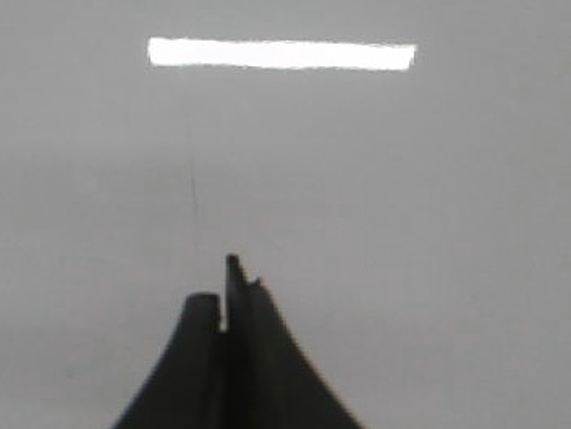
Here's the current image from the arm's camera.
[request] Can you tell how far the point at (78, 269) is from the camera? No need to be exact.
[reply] Its depth is about 30 centimetres.
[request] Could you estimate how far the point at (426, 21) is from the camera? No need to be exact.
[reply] That's 31 centimetres.
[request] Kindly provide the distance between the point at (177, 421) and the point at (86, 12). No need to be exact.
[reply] It comes to 25 centimetres.
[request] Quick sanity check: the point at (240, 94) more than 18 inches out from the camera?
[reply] nope
